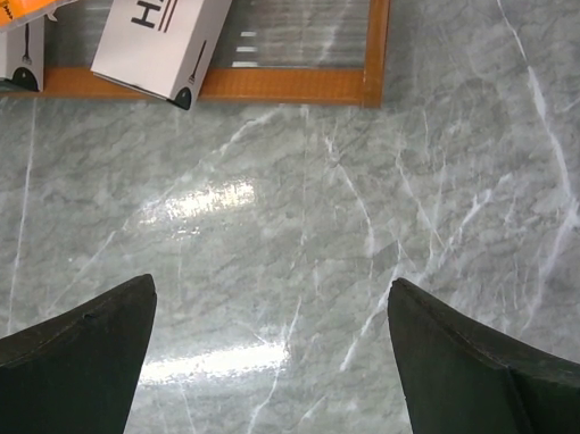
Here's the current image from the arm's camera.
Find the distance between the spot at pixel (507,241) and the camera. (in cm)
about 28.2 cm
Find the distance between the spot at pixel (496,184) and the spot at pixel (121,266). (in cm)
about 27.2 cm
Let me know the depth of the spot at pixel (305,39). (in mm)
about 304 mm
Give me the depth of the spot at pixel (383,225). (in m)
about 0.297 m
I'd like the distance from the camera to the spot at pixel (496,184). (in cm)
about 28.3 cm
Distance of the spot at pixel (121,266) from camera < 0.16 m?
no
